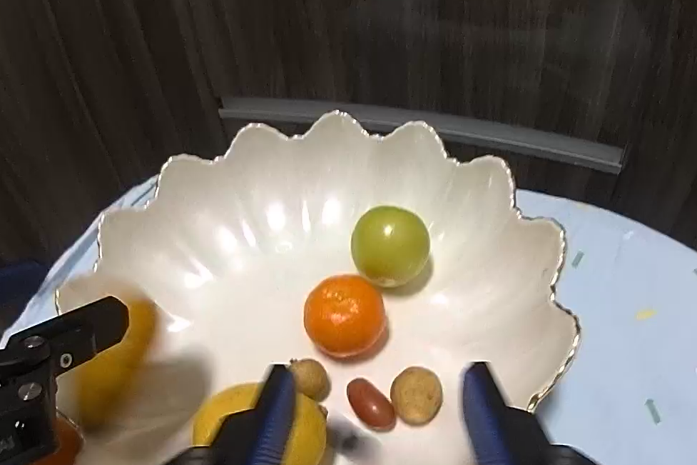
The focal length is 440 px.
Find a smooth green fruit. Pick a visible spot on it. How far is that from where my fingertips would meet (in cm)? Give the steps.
Where the fingertips would meet: pixel (382, 380), depth: about 12.9 cm
Smooth green fruit: pixel (390, 246), depth: about 24.8 cm
Forward = object depth - fingertip depth = 24.8 - 12.9 = 11.9 cm
Right of the fingertips: about 0.6 cm
Down from the fingertips: about -4.4 cm
Total distance = sqrt(forward^2 + right^2 + down^2) = sqrt(11.9^2 + 0.6^2 + (-4.4)^2) = 12.7 cm
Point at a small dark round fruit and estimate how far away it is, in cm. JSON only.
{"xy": [349, 440], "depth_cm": 21.4}
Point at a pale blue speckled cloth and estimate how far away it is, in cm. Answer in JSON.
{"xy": [656, 338], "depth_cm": 23.5}
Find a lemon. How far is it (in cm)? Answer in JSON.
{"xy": [305, 441], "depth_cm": 17.7}
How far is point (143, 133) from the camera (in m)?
0.742
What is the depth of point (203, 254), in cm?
29.4
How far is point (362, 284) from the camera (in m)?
0.236
